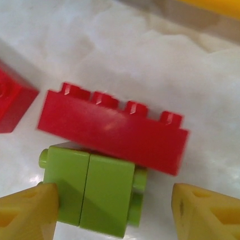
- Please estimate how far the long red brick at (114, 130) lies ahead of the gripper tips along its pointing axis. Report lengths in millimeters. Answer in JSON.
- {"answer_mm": 11}
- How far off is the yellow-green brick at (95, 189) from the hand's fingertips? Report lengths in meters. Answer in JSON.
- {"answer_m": 0.01}
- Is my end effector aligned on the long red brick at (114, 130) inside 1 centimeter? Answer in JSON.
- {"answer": false}
